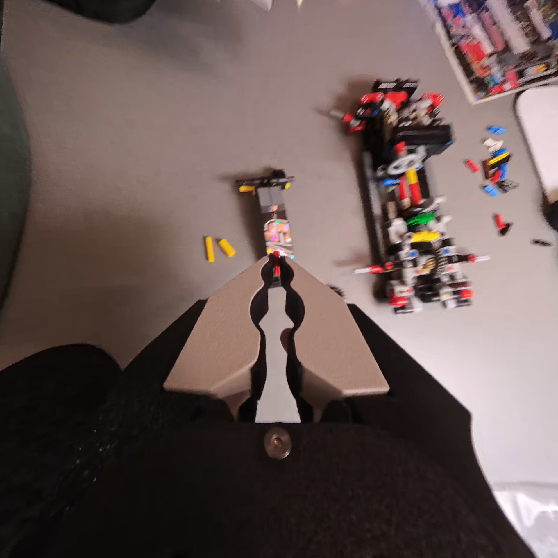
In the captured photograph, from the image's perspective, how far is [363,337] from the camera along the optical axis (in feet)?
0.260

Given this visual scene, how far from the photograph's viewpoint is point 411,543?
3.8 centimetres

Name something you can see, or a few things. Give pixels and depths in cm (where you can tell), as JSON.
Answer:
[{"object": "tiny red peg", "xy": [276, 267]}, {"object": "grey worktop", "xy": [121, 151], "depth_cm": 22.8}]

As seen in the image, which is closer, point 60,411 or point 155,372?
point 155,372

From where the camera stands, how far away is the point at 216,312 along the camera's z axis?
90mm

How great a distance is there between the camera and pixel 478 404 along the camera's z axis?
22.1cm

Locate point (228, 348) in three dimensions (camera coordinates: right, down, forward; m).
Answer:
(-0.016, 0.022, 0.075)

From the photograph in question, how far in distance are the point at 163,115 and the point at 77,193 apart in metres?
0.113

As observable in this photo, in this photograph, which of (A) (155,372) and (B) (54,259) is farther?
(B) (54,259)

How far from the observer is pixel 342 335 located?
80 mm

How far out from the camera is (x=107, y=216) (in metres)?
0.217

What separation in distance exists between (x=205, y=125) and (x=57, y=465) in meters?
0.311

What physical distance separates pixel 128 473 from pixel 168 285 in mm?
185

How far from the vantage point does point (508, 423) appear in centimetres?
22.0

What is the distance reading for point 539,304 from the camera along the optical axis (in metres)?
0.241

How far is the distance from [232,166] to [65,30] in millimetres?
225

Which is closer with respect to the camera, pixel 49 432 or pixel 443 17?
pixel 49 432

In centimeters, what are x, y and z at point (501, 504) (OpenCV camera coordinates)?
(19.2, 19.4, 20.2)
